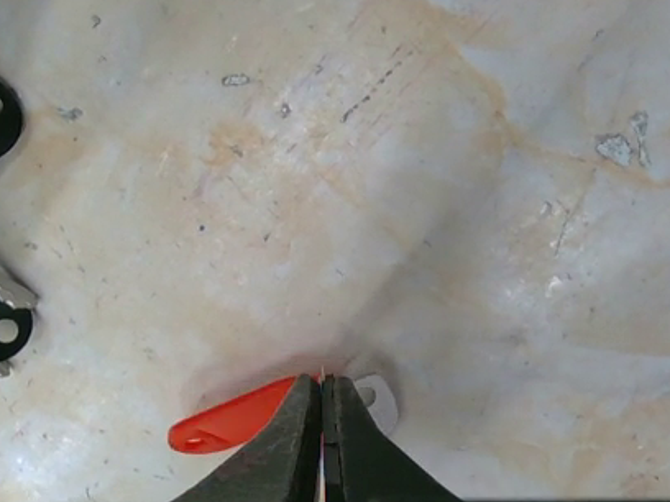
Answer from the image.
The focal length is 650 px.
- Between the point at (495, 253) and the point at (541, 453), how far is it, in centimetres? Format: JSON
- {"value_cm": 5.6}
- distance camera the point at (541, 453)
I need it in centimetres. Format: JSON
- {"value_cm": 16.4}
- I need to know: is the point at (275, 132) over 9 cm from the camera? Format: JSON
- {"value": true}
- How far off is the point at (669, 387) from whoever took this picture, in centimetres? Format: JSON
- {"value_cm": 15.4}
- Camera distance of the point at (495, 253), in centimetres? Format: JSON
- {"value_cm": 15.1}
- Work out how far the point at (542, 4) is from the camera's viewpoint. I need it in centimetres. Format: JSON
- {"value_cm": 13.5}
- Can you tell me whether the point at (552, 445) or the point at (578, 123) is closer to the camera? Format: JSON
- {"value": "point at (578, 123)"}
